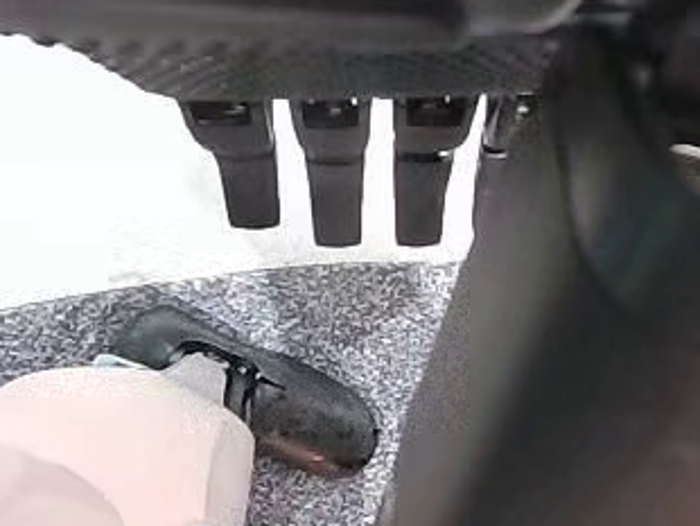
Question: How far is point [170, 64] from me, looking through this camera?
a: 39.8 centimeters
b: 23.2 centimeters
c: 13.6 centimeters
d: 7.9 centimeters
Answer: d: 7.9 centimeters

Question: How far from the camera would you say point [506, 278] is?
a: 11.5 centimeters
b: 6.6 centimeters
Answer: b: 6.6 centimeters

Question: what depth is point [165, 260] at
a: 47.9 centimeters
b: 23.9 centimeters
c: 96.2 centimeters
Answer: a: 47.9 centimeters

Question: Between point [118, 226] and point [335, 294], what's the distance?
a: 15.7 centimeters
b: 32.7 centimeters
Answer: a: 15.7 centimeters

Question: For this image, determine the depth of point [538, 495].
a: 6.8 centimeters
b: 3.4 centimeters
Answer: a: 6.8 centimeters

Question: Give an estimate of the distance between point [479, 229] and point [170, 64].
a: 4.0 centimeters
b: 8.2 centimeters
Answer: a: 4.0 centimeters

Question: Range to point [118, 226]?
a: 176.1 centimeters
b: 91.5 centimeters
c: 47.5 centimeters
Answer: c: 47.5 centimeters

